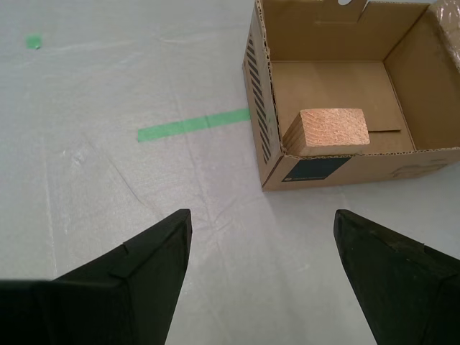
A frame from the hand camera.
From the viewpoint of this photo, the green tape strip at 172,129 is 0.374 meters away.
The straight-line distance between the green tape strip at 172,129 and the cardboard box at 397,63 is 0.344 meters.
